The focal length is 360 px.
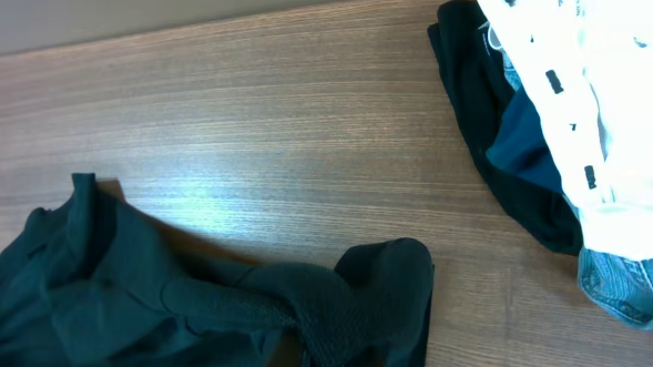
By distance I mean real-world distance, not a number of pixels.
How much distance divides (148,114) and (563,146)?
0.444m

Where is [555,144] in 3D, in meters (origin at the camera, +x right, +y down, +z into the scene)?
(0.130, -0.022, 0.201)

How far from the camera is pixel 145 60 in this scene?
0.478 metres

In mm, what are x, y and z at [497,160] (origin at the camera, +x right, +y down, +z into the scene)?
(124, -17, 260)

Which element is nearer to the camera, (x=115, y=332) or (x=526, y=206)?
(x=526, y=206)

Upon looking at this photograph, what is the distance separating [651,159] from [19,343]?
24.53 inches

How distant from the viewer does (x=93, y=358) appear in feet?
1.250

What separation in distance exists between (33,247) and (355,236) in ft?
1.345

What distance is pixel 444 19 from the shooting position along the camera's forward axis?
1.096ft

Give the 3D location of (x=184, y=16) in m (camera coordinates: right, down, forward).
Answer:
(-0.179, -0.212, 0.456)

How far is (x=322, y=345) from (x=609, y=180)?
0.196 metres

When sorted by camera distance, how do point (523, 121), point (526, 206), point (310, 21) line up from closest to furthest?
1. point (523, 121)
2. point (526, 206)
3. point (310, 21)

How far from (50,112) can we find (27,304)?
10.26 inches

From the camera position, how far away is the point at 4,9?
0.463 metres

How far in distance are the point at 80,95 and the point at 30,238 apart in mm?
201

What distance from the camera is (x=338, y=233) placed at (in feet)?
1.132

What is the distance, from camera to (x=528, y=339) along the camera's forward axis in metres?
0.279

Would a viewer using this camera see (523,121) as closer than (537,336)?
Yes

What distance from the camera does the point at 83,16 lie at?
467 mm

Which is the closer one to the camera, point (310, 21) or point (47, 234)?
point (310, 21)

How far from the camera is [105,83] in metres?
0.491

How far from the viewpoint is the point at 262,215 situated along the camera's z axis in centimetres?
37.3

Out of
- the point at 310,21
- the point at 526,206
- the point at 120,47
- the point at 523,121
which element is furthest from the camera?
the point at 120,47
